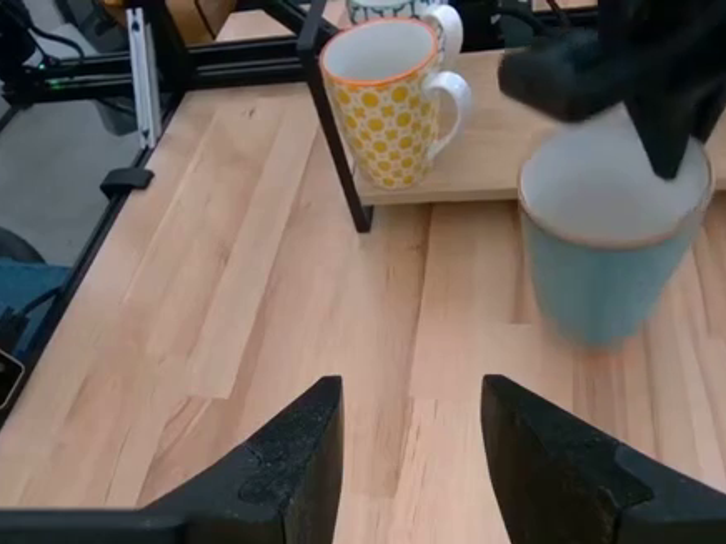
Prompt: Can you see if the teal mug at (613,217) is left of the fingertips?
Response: No.

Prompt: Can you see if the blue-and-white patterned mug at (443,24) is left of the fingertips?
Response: No.

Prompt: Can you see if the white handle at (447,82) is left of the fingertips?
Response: No.

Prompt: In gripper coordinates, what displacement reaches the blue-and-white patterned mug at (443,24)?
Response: Right by 1.9 inches, up by 4.3 inches, forward by 14.5 inches.

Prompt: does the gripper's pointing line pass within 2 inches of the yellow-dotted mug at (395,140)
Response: Yes.

